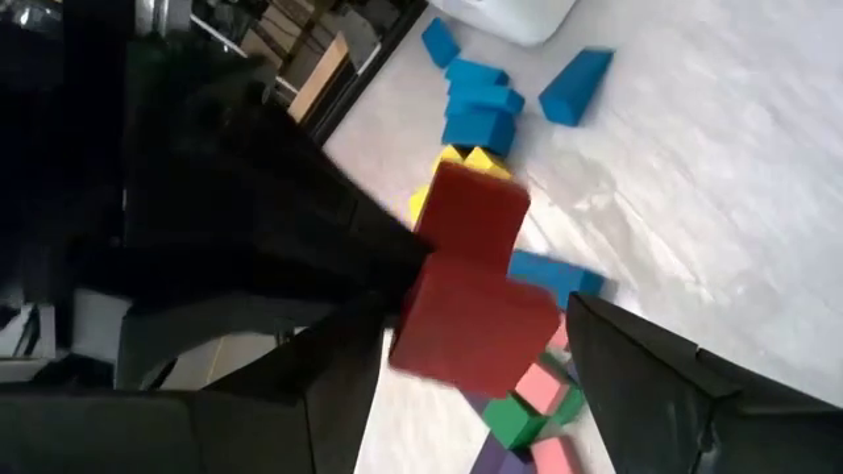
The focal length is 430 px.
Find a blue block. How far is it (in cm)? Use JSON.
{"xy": [567, 96], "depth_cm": 32.8}
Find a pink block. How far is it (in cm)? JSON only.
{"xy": [540, 389], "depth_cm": 27.9}
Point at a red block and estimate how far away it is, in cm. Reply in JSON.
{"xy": [481, 317], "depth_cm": 9.1}
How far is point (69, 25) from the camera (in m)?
0.077
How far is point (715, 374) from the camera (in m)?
0.064
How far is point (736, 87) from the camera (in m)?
0.265
